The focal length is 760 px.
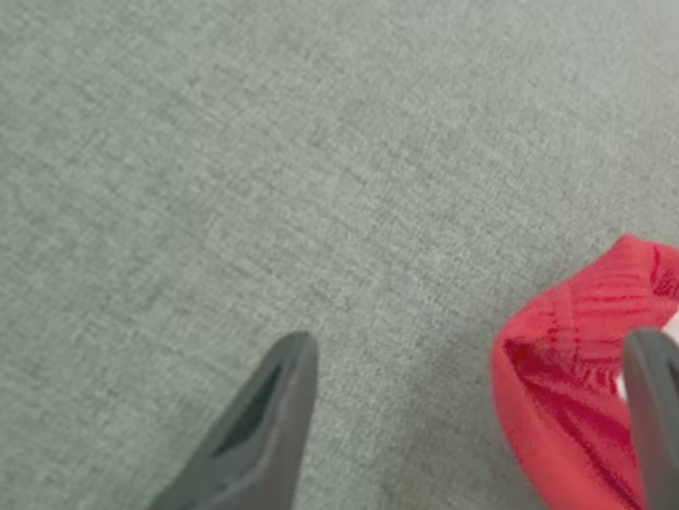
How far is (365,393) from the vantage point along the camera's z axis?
148 mm

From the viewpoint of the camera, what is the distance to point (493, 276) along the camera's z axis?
0.578 ft

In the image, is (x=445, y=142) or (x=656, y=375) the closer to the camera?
(x=656, y=375)

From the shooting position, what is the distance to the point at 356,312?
0.514ft

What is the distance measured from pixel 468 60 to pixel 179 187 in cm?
10.2

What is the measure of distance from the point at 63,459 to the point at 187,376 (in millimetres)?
24

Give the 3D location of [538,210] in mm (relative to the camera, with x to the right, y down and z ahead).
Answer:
(53, -12, 195)

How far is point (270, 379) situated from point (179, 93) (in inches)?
3.48

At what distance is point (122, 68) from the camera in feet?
0.547

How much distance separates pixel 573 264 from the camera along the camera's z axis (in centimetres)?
19.0

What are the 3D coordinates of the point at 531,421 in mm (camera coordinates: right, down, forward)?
(36, 31, 136)

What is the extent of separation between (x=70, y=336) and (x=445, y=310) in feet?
0.248

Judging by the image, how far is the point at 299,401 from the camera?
0.098m

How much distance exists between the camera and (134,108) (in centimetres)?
16.2

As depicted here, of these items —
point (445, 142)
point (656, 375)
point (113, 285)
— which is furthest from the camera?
point (445, 142)

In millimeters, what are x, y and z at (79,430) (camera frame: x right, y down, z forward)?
(-42, 29, 127)

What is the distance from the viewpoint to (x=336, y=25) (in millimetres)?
202

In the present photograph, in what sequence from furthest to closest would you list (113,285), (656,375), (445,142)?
(445,142) → (113,285) → (656,375)

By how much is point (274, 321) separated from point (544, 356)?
5.3 centimetres

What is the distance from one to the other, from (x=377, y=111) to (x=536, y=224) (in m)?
0.049

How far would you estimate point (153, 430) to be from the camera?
0.429 feet

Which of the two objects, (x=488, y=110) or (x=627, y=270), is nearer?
(x=627, y=270)
